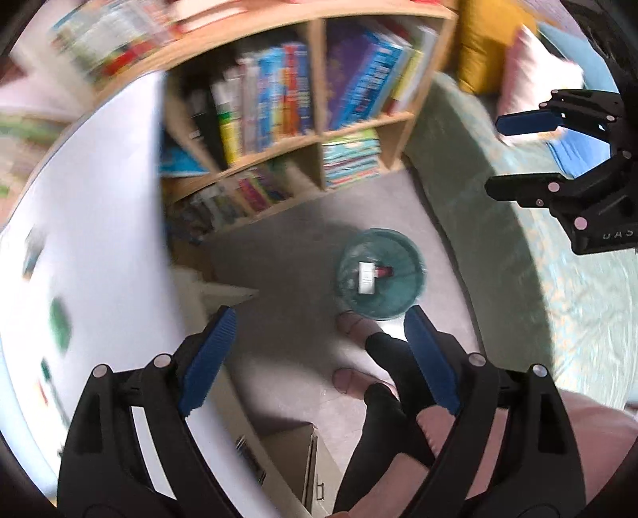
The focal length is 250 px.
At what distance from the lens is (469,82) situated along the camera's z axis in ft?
1.58

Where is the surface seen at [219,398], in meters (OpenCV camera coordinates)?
(-0.127, 0.188, 0.247)

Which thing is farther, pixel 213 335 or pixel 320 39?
pixel 320 39

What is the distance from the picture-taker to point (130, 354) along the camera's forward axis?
0.13 m

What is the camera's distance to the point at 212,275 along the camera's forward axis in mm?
826

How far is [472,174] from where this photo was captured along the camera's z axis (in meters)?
0.58

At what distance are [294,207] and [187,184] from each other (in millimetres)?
449

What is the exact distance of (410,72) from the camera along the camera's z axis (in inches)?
17.29

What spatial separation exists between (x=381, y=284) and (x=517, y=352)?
54.5 centimetres

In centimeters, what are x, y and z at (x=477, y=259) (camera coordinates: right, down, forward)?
(51.6, 3.6, 69.6)

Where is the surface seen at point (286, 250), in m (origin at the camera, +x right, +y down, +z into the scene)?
(-0.126, 0.006, 0.897)

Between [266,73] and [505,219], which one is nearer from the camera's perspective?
[266,73]

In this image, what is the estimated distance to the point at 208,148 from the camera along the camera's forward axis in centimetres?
47.5

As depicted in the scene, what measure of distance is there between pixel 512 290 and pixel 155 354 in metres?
0.80

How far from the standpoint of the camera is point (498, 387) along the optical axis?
0.168 feet

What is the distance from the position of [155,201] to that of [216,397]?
9.27 inches

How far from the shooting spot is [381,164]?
948 millimetres

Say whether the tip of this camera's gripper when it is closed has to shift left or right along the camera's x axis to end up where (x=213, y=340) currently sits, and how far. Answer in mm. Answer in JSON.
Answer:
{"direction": "left", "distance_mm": 41}

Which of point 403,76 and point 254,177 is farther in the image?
point 254,177

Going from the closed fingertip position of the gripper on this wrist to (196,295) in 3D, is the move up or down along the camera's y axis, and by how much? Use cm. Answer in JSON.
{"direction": "down", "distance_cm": 3.2}

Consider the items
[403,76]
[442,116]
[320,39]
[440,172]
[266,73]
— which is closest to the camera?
[320,39]

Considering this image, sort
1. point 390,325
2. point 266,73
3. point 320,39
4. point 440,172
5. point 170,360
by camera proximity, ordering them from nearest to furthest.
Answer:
point 170,360 < point 320,39 < point 266,73 < point 440,172 < point 390,325

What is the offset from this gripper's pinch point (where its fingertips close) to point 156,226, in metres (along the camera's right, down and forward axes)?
(-0.129, -0.052, 0.031)

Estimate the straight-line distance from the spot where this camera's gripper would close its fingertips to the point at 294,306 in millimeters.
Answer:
748

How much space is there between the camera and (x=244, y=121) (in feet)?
1.52

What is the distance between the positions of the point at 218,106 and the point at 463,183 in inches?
26.82

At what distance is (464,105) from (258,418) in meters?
1.25
